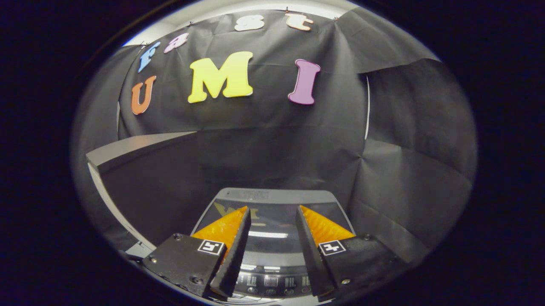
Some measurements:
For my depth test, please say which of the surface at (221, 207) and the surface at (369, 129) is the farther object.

surface at (369, 129)

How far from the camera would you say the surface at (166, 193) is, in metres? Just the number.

0.217

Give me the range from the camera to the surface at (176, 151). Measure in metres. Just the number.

0.267

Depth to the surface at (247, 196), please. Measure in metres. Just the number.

0.375

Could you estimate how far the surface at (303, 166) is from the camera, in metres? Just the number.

0.823

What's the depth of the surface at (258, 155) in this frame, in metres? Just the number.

0.765

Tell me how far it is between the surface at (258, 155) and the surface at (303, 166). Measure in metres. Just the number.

0.281

